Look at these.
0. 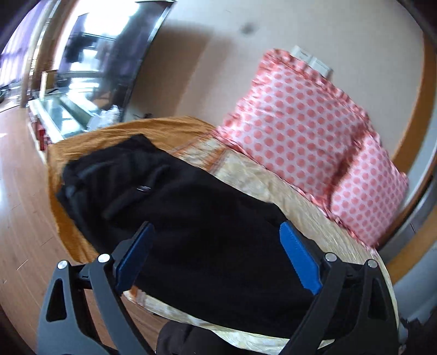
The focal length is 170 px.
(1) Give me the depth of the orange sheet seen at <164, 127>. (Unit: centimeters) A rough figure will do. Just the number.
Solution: 45
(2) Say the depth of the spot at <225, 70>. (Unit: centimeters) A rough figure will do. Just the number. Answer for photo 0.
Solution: 61
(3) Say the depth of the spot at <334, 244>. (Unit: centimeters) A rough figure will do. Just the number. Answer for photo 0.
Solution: 38
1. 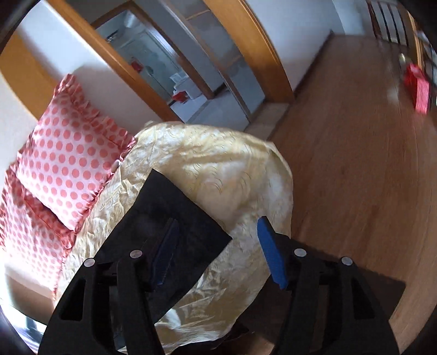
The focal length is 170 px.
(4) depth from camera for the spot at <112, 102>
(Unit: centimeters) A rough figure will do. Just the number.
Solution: 52
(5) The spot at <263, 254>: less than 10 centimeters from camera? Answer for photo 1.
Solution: No
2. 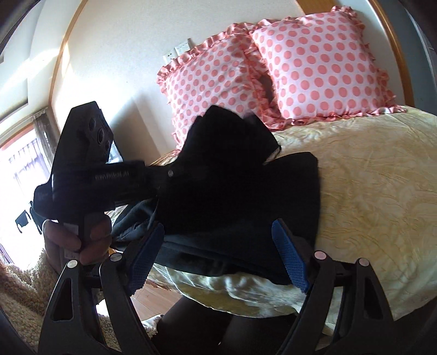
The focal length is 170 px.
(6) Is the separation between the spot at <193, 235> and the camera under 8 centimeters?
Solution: No
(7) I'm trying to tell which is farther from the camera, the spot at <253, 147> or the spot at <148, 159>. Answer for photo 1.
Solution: spot at <148, 159>
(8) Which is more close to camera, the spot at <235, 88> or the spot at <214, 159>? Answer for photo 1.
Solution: spot at <214, 159>
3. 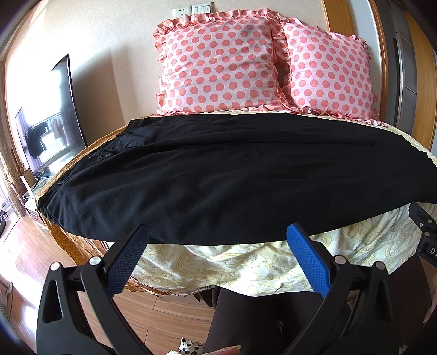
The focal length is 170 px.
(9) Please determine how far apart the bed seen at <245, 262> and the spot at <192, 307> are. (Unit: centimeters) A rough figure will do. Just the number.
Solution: 72
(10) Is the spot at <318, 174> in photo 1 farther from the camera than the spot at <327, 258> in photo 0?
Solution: Yes
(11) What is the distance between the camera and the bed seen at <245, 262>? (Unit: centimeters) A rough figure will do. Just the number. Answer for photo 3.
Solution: 18
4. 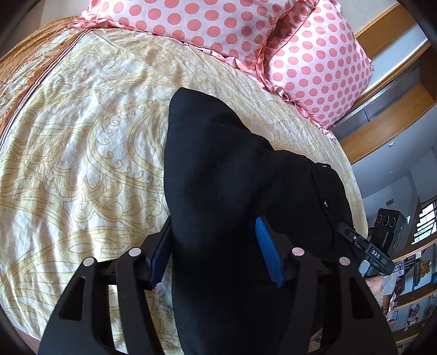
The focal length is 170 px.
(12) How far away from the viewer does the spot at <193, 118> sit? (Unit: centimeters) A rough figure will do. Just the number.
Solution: 14
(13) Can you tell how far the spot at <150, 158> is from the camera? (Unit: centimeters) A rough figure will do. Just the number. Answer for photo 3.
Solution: 26
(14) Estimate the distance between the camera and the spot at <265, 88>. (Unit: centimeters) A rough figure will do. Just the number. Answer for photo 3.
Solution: 49
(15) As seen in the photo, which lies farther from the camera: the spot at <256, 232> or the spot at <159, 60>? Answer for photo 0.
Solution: spot at <159, 60>
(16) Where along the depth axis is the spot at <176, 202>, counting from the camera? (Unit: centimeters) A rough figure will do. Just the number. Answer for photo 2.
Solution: 16
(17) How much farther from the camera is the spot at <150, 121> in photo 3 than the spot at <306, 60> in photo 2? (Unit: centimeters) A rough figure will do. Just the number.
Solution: 13
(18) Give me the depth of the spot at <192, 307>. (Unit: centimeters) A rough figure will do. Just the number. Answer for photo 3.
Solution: 63
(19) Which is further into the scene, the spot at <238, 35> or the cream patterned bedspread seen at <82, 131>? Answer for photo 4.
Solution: spot at <238, 35>
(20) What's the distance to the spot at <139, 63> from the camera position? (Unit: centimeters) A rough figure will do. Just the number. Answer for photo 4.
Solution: 17
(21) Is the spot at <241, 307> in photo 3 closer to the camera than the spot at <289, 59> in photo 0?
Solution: Yes
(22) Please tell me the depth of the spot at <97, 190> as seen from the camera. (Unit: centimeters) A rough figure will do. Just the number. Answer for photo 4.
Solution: 10
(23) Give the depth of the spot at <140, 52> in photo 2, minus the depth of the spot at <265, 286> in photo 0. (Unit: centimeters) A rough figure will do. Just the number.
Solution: 51
